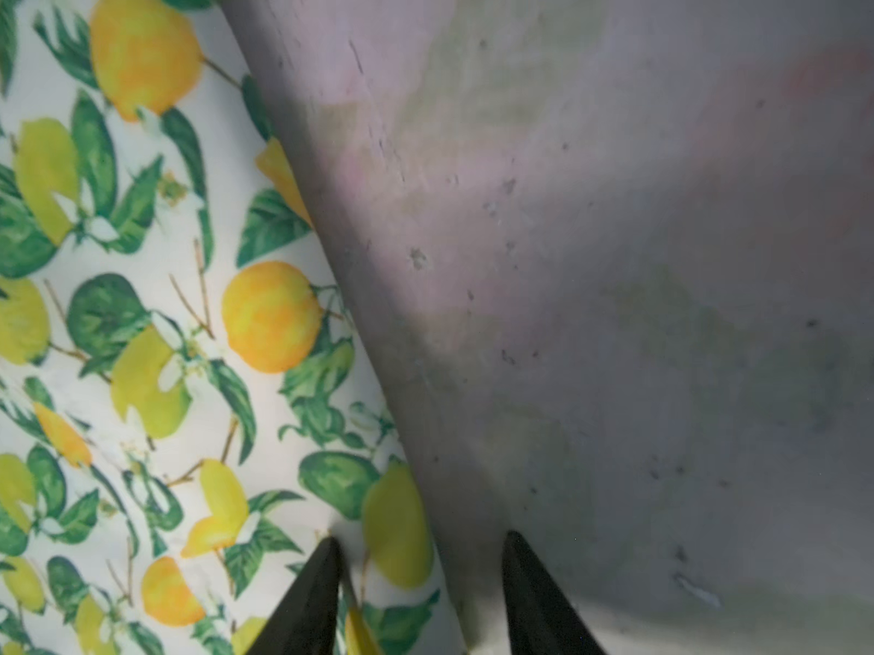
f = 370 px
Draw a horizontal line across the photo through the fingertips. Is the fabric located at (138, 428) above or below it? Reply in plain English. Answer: In the photo, the fabric located at (138, 428) is above the fingertips.
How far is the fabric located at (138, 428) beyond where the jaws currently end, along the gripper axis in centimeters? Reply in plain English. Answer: Roughly 1.7 cm ahead of the tips.
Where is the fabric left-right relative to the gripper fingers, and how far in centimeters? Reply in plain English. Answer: Approximately 7.5 cm to the left.
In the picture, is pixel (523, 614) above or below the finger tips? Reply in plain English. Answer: In the picture, pixel (523, 614) is below the finger tips.
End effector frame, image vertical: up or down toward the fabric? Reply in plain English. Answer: Nudge it up.
